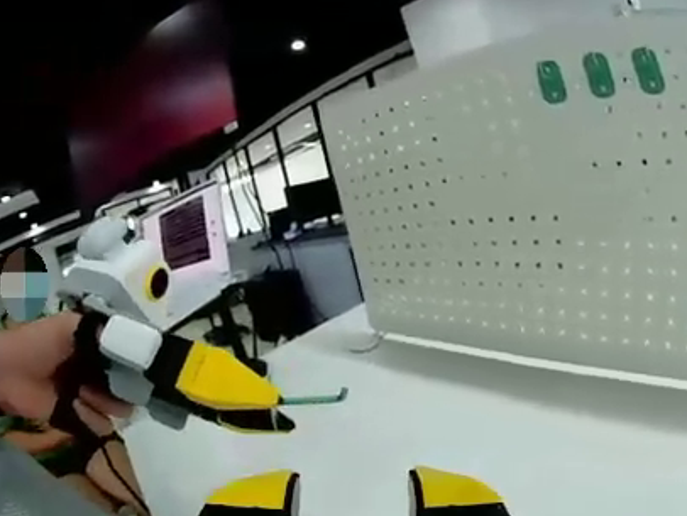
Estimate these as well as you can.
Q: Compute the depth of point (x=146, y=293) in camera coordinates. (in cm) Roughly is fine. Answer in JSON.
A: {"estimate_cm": 22}
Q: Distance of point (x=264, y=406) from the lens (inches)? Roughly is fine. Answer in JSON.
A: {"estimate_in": 6}
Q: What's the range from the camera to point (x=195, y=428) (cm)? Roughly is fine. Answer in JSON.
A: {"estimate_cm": 41}
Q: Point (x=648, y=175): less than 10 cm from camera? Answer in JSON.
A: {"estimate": false}
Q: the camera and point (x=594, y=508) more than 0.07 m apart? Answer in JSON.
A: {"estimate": true}
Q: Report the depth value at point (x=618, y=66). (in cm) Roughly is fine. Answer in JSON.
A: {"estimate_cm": 22}
